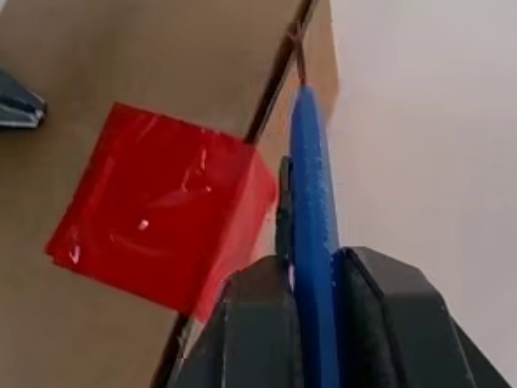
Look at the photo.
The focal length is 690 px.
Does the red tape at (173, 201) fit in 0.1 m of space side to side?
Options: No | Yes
Yes
